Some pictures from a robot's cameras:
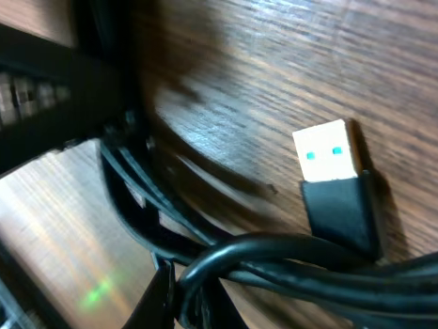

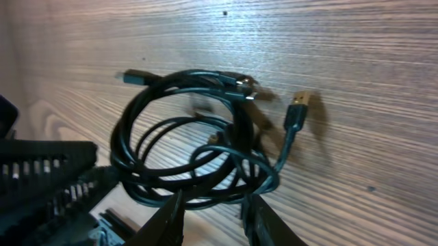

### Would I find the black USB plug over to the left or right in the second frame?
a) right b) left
a

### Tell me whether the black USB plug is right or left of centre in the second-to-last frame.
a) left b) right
b

